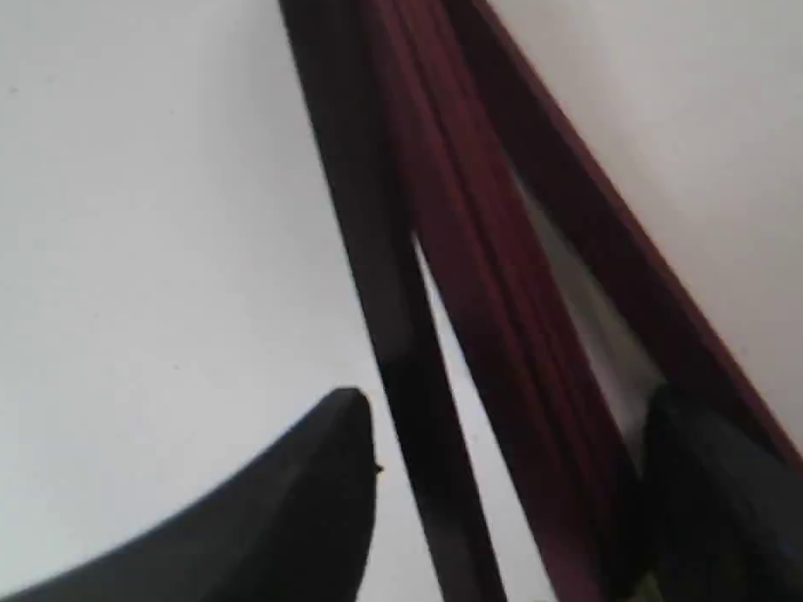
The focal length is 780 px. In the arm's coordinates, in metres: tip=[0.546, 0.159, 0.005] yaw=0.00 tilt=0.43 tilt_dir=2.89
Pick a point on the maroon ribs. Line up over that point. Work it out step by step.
Maroon ribs: at (483, 274)
Spot straight below the gripper: (519, 433)
Gap right in the picture ≈ 0.001 m
Gap up in the picture ≈ 0.031 m
Picture right, in the arm's axes = (cos(yaw), sin(yaw)) = (cos(0.00), sin(0.00)) = (1.000, 0.000)
Picture up, in the arm's axes = (-sin(yaw), cos(yaw)) = (0.000, 1.000)
Move = gap right · picture right + gap up · picture up = 0.001 · (1.000, 0.000) + 0.031 · (0.000, 1.000) = (0.001, 0.031) m
Target = tip + move = (0.546, 0.159) + (0.001, 0.031) = (0.547, 0.190) m
Length of the move = √(0.001² + 0.031²) = 0.031 m
Lined up before moving (within 0.02 m)? 0.031 ≥ 0.02, so no
